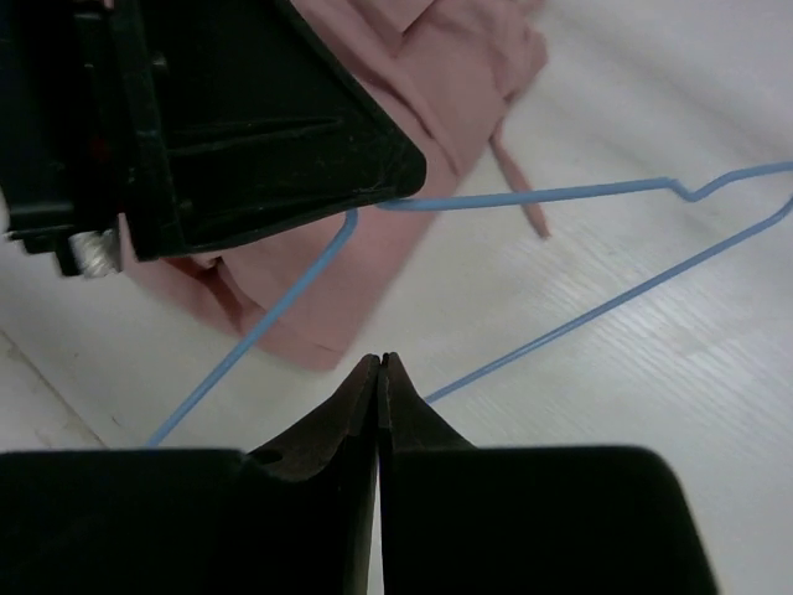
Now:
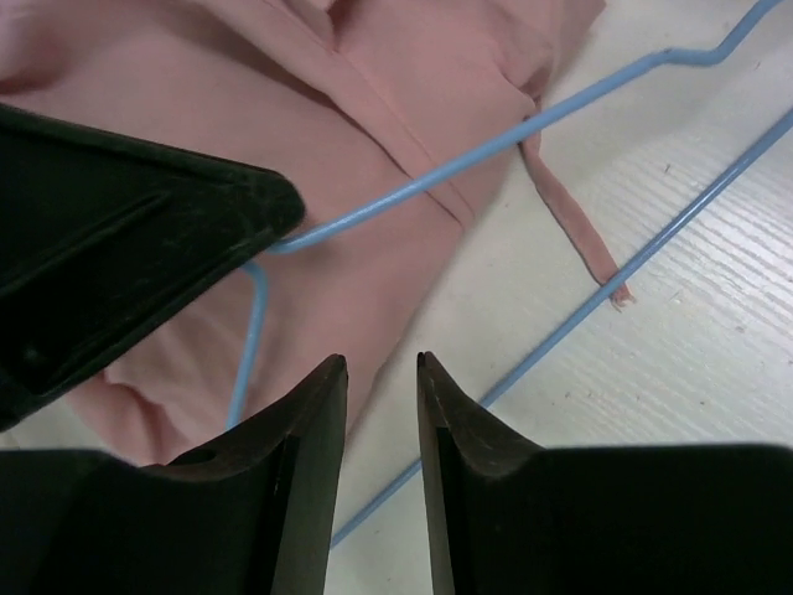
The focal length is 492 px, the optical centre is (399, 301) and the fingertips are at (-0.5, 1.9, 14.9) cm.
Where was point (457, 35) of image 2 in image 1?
[471, 62]
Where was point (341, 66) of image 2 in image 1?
[398, 68]
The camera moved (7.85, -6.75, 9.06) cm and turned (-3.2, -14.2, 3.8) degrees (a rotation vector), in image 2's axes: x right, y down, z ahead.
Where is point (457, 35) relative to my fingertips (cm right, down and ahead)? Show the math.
In image 1: (471, 62)
Lens distortion: small
With the camera's turn undone = (471, 62) rotated by (3.2, 14.2, -3.8) degrees = (588, 0)
Shift in x = 588 - 457 = 131 px
Pixels from centre = 588 - 399 = 189 px
Depth = (focal length * move right - pixels from centre * move ahead) / shift = (492 * 7.85 - 189 * 9.06) / 131 = (3862.2 - 1712.34) / 131 = 2149.86 / 131 = 16.4 cm
Right of the camera = (x - centre x) * depth / focal length = (457 - 399) * 16.4 / 492 = 1.9 cm
Down from the camera = (y - centre y) * depth / focal length = (35 - 301) * 16.4 / 492 = -8.9 cm
Offset = (right, down, depth) - fingertips = (1.9, -8.9, 16.4) - (-0.5, 1.9, 14.9) = (2.4, -10.8, 1.5) cm
Would the fingertips close on that exact spot? no
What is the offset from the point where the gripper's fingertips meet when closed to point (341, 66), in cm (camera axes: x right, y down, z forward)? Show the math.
In image 1: (398, 68)
Lens distortion: small
With the camera's turn undone = (398, 68) rotated by (3.2, 14.2, -3.8) degrees = (507, 23)
Shift in x = 507 - 341 = 166 px
Pixels from centre = 507 - 399 = 108 px
Depth = (focal length * move right - pixels from centre * move ahead) / shift = (492 * 7.85 - 108 * 9.06) / 166 = (3862.2 - 978.48) / 166 = 2883.72 / 166 = 17.4 cm
Right of the camera = (x - centre x) * depth / focal length = (341 - 399) * 17.4 / 492 = -2.1 cm
Down from the camera = (y - centre y) * depth / focal length = (66 - 301) * 17.4 / 492 = -8.3 cm
Offset = (right, down, depth) - fingertips = (-2.1, -8.3, 17.4) - (-0.5, 1.9, 14.9) = (-1.6, -10.2, 2.5) cm
Would the fingertips close on that exact spot? no
